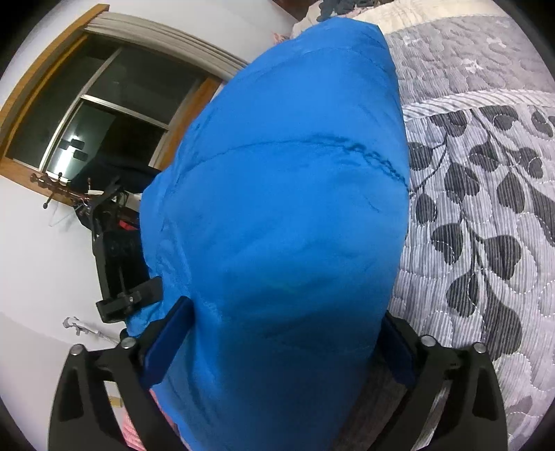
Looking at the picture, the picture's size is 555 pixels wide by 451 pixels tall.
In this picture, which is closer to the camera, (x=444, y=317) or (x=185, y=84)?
(x=444, y=317)

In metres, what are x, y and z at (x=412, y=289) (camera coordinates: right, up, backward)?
(0.073, -0.029, -0.096)

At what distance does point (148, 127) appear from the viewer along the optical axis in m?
1.32

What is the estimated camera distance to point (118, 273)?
176 millimetres

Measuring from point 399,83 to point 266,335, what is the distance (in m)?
0.21

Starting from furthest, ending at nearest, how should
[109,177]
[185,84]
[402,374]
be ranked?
[185,84]
[109,177]
[402,374]

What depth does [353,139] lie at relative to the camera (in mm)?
83

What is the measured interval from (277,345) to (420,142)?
14.7cm

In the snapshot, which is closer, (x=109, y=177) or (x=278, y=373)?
(x=278, y=373)

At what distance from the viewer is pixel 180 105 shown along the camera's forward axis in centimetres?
141.0

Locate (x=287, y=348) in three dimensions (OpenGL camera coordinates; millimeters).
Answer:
(4, -48, -82)

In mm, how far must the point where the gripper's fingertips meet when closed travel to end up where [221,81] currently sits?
2109

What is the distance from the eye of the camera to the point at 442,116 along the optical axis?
3.67 inches

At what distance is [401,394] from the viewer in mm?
75

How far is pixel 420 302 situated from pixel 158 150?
177.6 cm

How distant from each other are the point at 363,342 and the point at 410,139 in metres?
0.13

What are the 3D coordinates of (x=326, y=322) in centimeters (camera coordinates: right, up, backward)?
(2.0, -3.5, -8.1)

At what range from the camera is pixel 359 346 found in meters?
0.08

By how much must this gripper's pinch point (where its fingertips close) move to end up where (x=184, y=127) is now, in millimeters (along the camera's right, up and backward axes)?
(-766, 926, -1311)

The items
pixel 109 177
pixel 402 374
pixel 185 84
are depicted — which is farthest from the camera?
pixel 185 84

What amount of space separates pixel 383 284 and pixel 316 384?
5.5 cm

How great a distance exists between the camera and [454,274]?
0.08 m

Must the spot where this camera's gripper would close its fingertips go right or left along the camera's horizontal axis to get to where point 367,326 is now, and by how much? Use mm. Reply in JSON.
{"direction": "right", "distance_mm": 39}

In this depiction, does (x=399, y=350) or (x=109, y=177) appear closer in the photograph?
(x=399, y=350)

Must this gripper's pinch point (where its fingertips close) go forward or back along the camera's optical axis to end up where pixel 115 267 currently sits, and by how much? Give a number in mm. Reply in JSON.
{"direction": "forward", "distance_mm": 45}

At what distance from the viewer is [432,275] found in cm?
8.9
